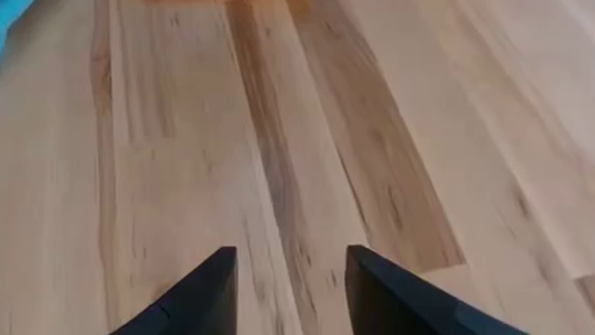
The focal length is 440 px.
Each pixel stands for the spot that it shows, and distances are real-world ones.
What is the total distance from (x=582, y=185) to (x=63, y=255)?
278 millimetres

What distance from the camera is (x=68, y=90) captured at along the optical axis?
0.283 metres

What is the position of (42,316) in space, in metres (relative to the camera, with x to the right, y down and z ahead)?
(-0.129, 0.076, 0.207)

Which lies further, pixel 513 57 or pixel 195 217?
pixel 513 57

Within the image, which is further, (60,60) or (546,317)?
(60,60)

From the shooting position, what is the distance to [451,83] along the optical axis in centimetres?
28.2

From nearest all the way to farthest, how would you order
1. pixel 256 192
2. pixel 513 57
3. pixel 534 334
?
1. pixel 534 334
2. pixel 256 192
3. pixel 513 57

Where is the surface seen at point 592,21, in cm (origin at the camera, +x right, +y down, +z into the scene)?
(18.7, -9.3, 30.7)

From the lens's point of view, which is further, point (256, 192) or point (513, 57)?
point (513, 57)

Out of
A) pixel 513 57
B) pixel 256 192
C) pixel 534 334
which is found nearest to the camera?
pixel 534 334

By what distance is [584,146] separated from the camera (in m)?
0.258

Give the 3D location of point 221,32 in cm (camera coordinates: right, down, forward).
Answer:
(-5.4, -9.4, 30.8)

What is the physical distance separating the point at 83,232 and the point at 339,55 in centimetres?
19.1

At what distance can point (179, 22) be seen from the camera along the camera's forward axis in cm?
31.3

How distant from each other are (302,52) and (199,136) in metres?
0.091

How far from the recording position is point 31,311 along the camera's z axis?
0.685 feet

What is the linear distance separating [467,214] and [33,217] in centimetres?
23.8

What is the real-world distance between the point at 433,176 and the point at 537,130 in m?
0.068

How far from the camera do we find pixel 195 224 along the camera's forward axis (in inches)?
9.22

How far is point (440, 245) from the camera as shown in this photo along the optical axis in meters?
0.229

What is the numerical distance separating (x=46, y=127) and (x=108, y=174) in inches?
2.35

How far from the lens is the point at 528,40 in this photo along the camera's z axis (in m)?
0.300

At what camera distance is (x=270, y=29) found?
1.012 feet
